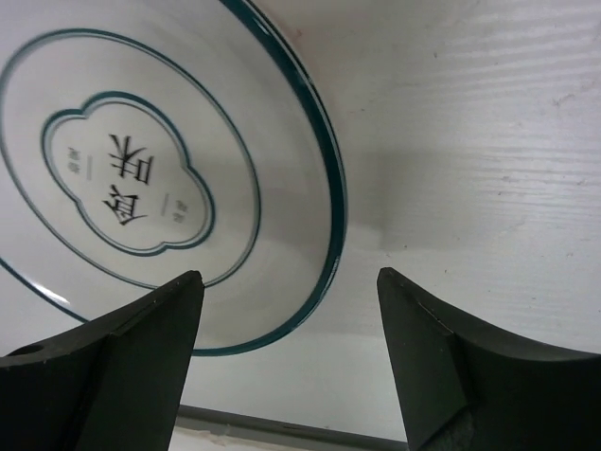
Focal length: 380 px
Give a pixel on a white ringed plate, and its distance along the optical axis in centimeters. Write "none" for anything that's not in the picture. [140, 188], 16.8 cm
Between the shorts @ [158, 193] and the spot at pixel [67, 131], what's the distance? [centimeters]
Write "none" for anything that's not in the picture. none
Is the spot at pixel [71, 407] more distant from the camera than 4.6 cm? Write 1 for yes and 0 for no. 1
Quick one: depth of the spot at pixel [413, 227]? [centimeters] 15.3 cm
